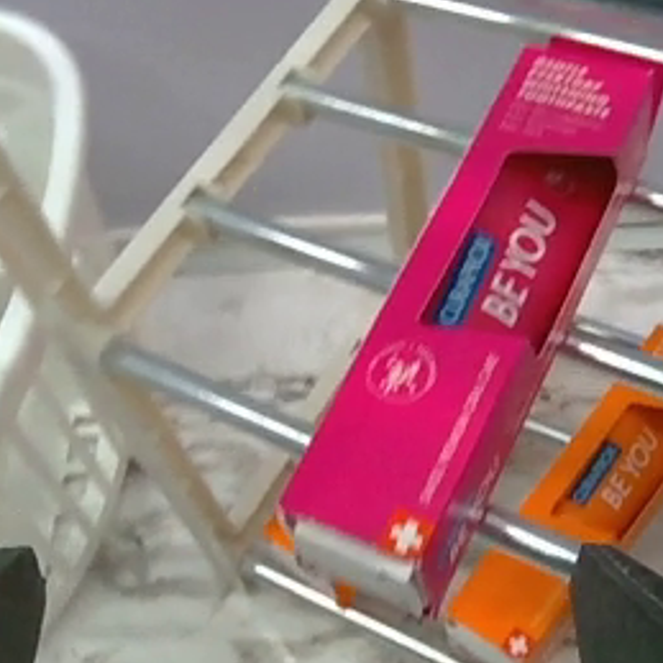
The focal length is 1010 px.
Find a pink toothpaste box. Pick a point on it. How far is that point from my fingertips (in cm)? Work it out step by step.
Where the fingertips would meet: at (301, 571), depth: about 14.9 cm
Pink toothpaste box: at (382, 503), depth: about 21.6 cm
Forward = object depth - fingertip depth = 21.6 - 14.9 = 6.7 cm
Right of the fingertips: about 1.5 cm
Down from the fingertips: about -0.6 cm
Total distance = sqrt(forward^2 + right^2 + down^2) = sqrt(6.7^2 + 1.5^2 + (-0.6)^2) = 6.9 cm
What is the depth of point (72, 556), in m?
0.446
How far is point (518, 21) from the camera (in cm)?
34.0
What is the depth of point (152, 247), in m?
0.313
